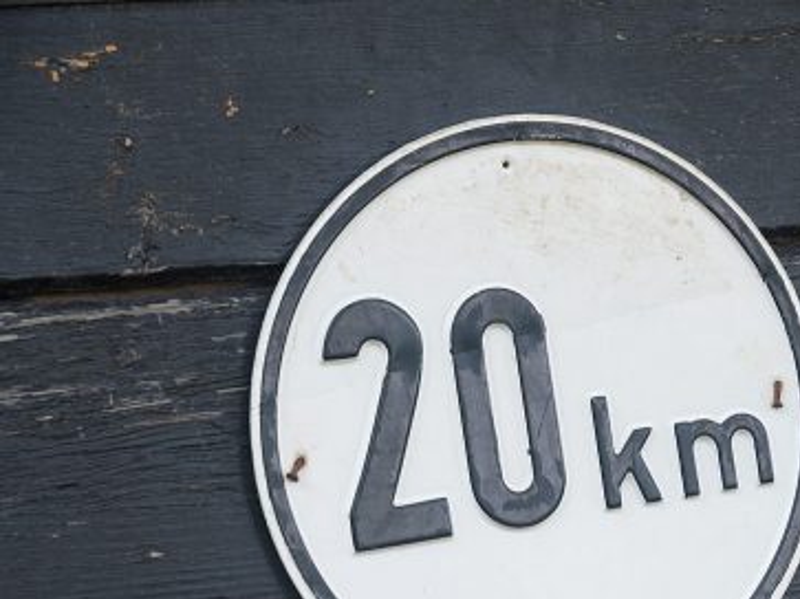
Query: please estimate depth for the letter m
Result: 892 millimetres
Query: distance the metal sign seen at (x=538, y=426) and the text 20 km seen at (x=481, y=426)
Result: 19 millimetres
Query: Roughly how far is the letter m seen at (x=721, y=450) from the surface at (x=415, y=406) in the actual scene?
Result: 104 millimetres
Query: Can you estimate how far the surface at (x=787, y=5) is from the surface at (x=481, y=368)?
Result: 168 millimetres
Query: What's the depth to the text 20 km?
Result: 868 millimetres
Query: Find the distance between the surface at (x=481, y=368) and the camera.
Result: 870 millimetres
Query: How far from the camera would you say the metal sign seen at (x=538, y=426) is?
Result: 874 millimetres
